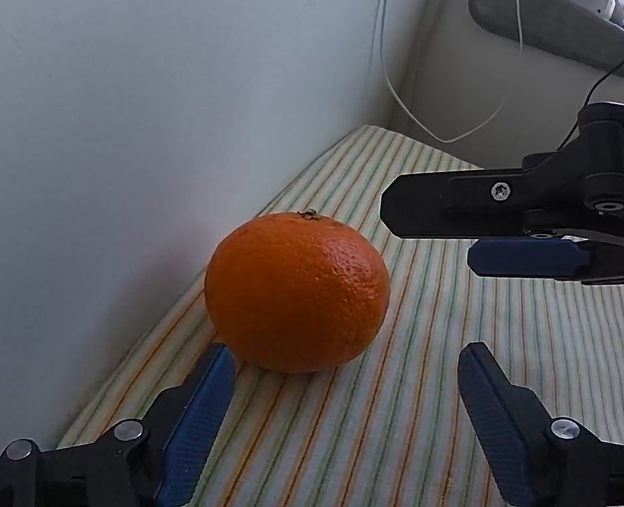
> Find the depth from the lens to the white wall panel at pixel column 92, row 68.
Roughly 0.083 meters.
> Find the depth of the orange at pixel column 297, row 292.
Roughly 0.133 meters.
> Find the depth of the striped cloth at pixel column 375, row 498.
Roughly 0.124 meters.
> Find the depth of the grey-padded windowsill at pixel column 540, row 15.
Roughly 0.359 meters.
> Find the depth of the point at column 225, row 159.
Roughly 0.172 meters.
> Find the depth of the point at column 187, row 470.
Roughly 0.074 meters.
